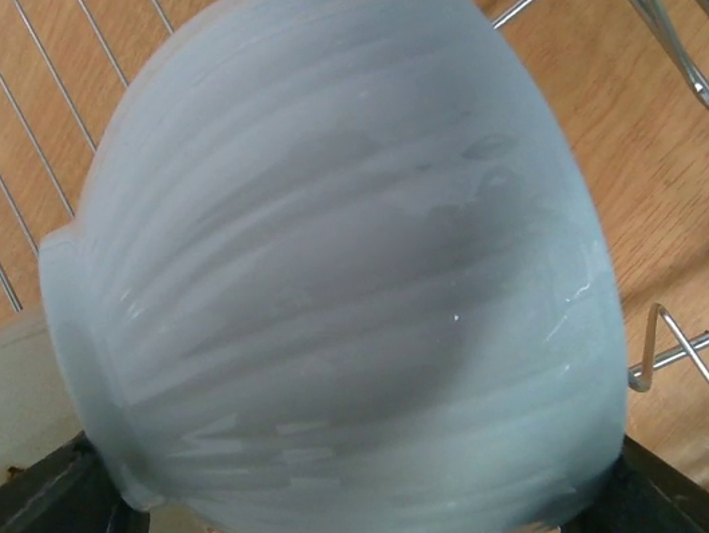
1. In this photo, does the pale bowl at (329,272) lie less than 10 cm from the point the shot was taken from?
yes
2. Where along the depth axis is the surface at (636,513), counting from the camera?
~6.8 cm
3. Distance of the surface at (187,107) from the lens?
~6.8 cm
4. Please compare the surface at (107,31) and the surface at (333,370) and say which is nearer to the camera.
the surface at (333,370)
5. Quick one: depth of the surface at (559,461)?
~7.0 cm
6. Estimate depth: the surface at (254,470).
~6.6 cm
